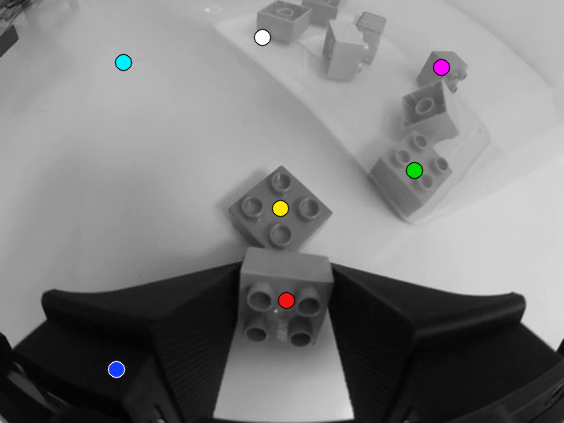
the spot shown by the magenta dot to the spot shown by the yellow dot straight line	6.1 inches
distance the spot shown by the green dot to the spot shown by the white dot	6.3 inches
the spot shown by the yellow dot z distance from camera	4.3 inches
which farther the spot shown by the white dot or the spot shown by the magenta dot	The spot shown by the white dot
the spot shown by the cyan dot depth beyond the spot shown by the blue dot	5.0 inches
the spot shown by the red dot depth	4.4 inches
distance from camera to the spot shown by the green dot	4.6 inches
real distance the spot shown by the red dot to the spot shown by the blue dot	3.2 inches
